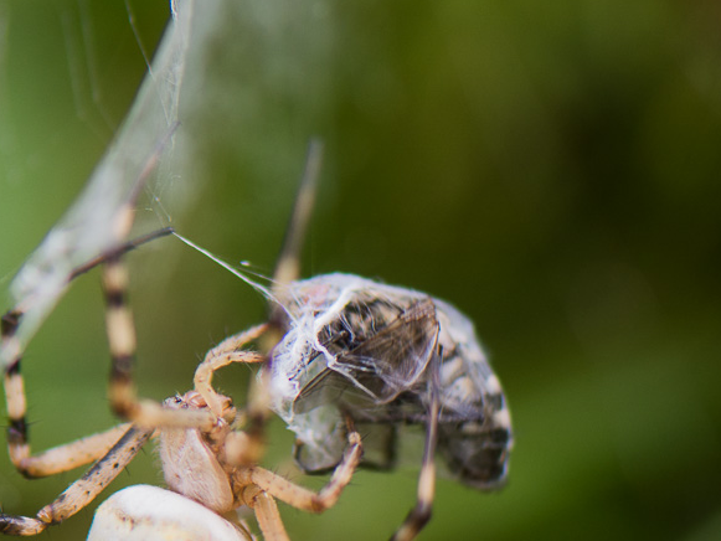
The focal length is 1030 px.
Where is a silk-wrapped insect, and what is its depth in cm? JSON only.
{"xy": [385, 379], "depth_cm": 4.7}
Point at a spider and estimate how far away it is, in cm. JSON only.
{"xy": [184, 536], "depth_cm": 4.6}
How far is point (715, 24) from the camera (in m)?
0.067
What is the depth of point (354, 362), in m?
0.047
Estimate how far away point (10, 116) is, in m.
0.067
